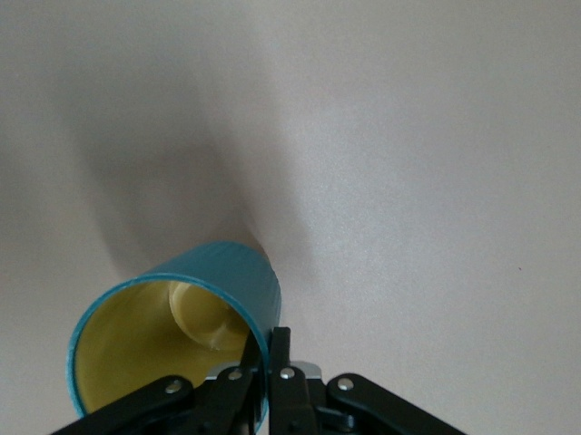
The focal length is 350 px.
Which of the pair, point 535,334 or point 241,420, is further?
point 535,334

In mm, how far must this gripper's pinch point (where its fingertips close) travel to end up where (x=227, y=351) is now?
68

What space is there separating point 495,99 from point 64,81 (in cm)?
27.7

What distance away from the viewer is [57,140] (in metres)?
0.223

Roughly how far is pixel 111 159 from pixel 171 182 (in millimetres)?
41

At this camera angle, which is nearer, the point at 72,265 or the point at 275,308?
the point at 275,308

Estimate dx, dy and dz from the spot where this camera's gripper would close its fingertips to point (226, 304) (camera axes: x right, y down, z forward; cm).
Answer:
(-3.1, -0.5, 5.9)

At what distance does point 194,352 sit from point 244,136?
13.7 centimetres

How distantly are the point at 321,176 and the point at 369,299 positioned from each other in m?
0.094

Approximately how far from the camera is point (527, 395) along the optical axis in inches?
10.46

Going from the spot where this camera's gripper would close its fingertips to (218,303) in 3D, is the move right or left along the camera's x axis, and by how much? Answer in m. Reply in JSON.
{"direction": "left", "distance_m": 0.036}

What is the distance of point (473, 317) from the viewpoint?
254mm

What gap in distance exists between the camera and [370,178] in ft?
0.771

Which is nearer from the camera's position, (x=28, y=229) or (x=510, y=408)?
(x=28, y=229)

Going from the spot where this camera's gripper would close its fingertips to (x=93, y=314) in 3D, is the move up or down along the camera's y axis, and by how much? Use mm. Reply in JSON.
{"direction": "up", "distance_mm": 22}

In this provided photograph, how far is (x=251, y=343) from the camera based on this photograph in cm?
14.3

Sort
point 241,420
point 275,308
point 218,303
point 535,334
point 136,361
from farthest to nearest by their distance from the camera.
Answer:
point 535,334, point 218,303, point 275,308, point 136,361, point 241,420

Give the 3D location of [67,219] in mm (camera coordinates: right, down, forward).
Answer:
(-149, 1, 231)

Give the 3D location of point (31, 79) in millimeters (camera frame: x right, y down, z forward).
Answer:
(-163, -87, 217)

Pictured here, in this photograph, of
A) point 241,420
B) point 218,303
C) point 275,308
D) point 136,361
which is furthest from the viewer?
point 218,303

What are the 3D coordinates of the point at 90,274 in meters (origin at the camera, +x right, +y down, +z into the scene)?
(-0.138, 0.038, 0.237)

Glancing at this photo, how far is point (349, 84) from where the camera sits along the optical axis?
0.225 m

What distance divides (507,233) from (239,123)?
0.199 metres

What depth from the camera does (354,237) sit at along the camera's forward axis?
0.241 meters

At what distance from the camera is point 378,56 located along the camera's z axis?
0.223m

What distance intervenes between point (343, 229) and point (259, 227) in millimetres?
57

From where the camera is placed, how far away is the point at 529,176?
239mm
